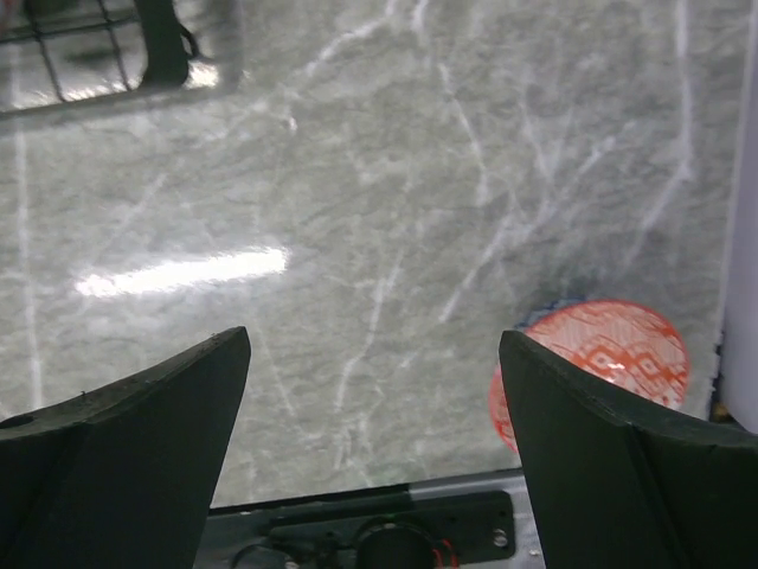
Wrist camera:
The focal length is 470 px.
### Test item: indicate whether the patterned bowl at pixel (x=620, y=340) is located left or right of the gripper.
right

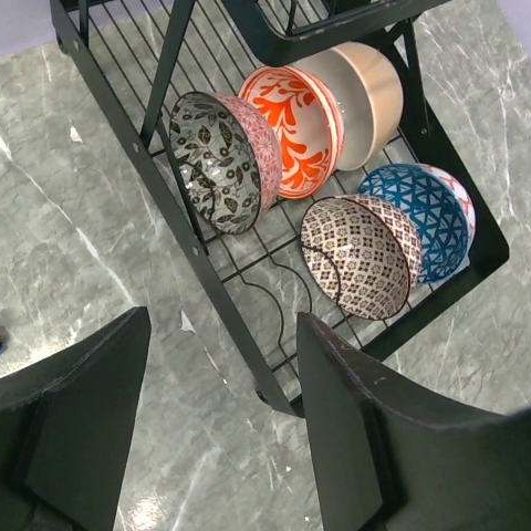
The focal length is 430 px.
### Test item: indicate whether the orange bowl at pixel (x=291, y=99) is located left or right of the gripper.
right

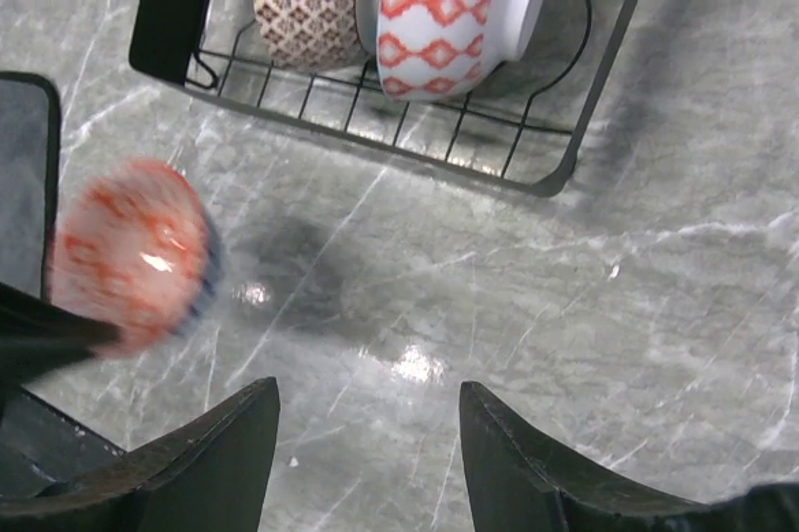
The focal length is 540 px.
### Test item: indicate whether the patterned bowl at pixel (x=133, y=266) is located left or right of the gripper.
left

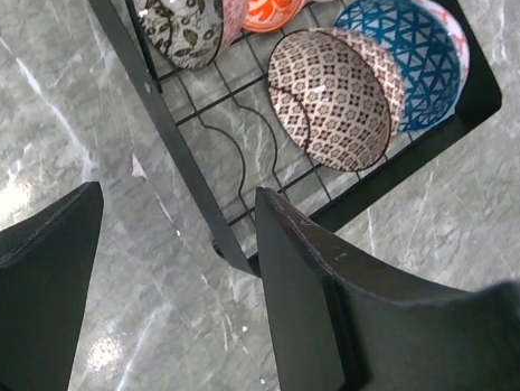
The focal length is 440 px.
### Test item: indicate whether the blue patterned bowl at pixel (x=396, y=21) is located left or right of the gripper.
right

